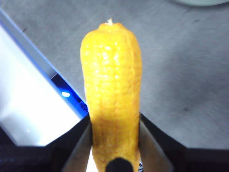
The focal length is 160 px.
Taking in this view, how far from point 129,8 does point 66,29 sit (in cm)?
12.8

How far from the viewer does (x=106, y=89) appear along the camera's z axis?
0.316ft

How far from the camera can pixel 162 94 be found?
12.01 inches

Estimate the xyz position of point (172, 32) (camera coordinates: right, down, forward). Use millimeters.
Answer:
(104, -100, 305)

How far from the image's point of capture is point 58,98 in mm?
313

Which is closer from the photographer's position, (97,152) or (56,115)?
(97,152)

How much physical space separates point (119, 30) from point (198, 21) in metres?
0.267

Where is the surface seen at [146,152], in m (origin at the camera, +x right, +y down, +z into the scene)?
(0.018, 0.043, 0.103)

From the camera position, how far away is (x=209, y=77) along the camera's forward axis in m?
0.300

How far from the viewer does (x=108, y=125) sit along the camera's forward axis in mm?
103

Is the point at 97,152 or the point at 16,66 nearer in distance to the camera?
the point at 97,152

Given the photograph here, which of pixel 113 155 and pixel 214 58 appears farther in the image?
pixel 214 58

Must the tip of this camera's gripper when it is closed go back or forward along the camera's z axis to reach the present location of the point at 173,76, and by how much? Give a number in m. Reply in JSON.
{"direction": "forward", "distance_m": 0.170}

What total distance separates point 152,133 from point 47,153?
0.198ft

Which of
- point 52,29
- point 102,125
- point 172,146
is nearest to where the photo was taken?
point 172,146

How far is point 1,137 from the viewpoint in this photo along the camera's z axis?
0.305 meters

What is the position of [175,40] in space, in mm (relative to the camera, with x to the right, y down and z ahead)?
(109, -84, 305)

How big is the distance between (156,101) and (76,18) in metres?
0.224

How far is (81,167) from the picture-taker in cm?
9.4

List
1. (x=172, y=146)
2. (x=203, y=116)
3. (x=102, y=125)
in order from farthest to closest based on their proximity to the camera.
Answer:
(x=203, y=116) → (x=102, y=125) → (x=172, y=146)

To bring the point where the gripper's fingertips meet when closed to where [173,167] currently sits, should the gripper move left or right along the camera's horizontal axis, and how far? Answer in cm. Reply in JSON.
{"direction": "right", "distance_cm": 2.4}

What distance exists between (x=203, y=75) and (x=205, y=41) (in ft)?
0.208

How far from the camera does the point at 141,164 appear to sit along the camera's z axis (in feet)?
0.570

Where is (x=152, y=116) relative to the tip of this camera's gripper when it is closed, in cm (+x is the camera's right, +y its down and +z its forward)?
(6.6, 3.3, 17.2)

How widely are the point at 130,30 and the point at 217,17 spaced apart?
0.163 meters

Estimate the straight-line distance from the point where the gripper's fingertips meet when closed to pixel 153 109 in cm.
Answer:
18.6

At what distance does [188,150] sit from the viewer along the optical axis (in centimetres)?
5.9
